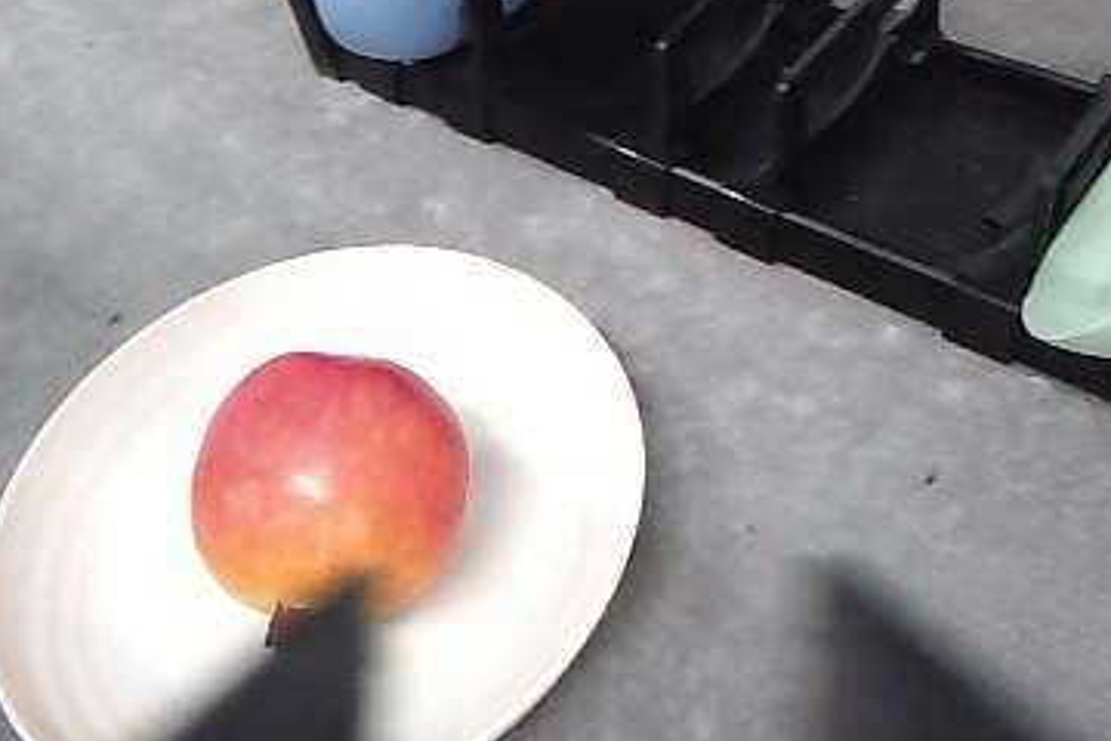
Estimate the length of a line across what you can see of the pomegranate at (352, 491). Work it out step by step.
Physical span ≈ 7.7 cm
Edge pixels: (191, 478), (468, 501)
Apparent span = √((468 - 191)² + (501 - 478)²) = 278 px
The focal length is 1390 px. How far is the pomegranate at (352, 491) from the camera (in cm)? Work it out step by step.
Depth = focal length × physical span / apparent span = 1390 × 7.7 / 278 = 38.5 cm
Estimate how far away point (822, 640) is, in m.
0.386
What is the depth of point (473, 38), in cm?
52.0
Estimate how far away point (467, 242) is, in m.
0.519
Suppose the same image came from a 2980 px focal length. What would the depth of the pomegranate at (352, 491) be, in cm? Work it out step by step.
Depth = focal length × physical span / apparent span = 2980 × 7.7 / 278 = 82.5 cm
